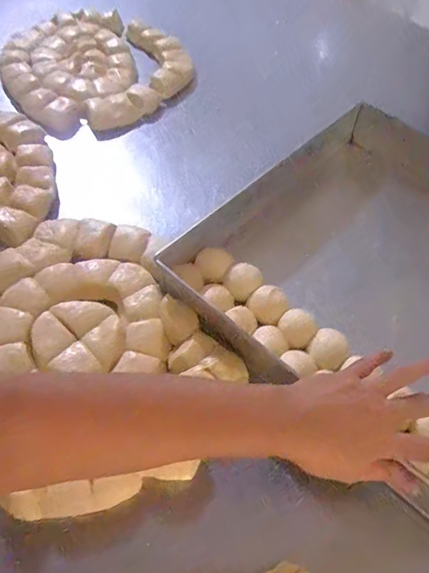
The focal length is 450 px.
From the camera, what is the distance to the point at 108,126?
2.288 ft

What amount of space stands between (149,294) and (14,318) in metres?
0.137

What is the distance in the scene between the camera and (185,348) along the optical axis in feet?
1.431

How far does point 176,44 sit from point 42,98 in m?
0.253

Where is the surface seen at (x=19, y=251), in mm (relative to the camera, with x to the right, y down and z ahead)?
(-218, -38, 499)

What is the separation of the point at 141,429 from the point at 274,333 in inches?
7.52

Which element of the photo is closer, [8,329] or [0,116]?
[8,329]

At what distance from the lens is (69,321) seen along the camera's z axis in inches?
17.78

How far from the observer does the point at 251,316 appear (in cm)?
46.5

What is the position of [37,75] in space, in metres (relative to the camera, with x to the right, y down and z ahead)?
(-0.281, -0.333, 0.710)

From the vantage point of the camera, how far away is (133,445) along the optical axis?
307mm

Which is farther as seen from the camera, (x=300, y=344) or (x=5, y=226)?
(x=5, y=226)

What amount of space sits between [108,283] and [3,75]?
426 mm

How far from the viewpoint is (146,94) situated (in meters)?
0.687

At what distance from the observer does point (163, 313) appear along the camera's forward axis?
456 mm

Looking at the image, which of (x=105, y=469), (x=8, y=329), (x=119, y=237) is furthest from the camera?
(x=119, y=237)

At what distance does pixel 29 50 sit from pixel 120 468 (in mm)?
714

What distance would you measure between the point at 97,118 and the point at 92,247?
0.276 metres

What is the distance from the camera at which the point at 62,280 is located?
1.560 feet

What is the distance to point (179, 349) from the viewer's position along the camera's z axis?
1.443 ft

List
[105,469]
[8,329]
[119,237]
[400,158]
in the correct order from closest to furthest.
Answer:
[105,469] → [8,329] → [119,237] → [400,158]

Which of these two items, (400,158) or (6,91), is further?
(6,91)

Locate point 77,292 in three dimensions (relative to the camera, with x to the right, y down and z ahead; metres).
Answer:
(-0.144, 0.007, 0.468)
